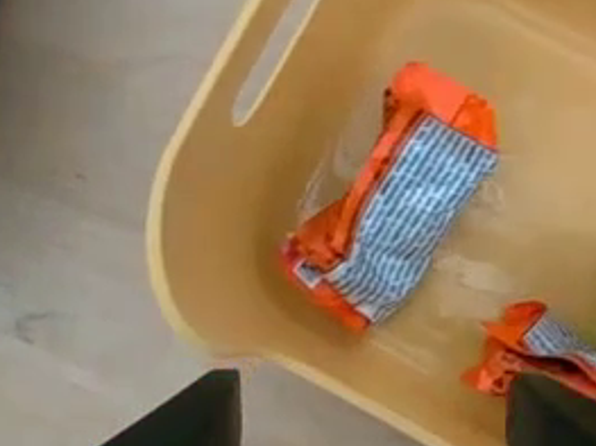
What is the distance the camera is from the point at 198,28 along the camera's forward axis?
242 millimetres

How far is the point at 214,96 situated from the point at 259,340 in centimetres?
5.9

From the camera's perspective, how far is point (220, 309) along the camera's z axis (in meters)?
0.173

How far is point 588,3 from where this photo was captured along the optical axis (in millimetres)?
213

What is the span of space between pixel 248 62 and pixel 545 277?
0.113 meters

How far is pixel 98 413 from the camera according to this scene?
0.231 m

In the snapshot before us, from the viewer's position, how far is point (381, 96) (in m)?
0.228

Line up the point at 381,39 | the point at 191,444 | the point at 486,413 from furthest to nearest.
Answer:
the point at 381,39
the point at 486,413
the point at 191,444

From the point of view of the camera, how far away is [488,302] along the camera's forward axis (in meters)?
0.218

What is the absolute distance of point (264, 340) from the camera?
0.585 ft

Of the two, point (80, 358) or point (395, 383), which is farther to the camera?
point (80, 358)

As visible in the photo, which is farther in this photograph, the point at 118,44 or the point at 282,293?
the point at 118,44

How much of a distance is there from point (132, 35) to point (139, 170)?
0.147 ft

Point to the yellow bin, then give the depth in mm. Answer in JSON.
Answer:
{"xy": [239, 150], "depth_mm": 182}

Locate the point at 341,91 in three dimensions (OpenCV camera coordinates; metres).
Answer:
(0.013, -0.039, 0.224)

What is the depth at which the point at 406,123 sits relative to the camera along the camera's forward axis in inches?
8.23

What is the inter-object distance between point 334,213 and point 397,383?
0.053m

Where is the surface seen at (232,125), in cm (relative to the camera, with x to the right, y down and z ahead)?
(-1.5, -2.2, 17.1)
